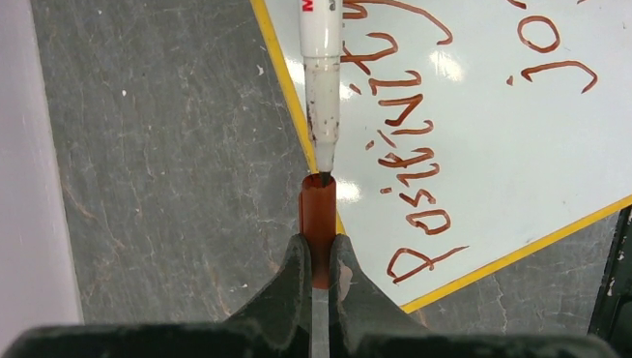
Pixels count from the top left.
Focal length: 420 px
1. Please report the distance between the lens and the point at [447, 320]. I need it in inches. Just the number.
17.0
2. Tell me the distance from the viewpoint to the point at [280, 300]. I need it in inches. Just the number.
3.5
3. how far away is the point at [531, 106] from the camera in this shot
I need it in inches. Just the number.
9.9
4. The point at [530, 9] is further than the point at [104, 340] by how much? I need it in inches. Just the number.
8.5
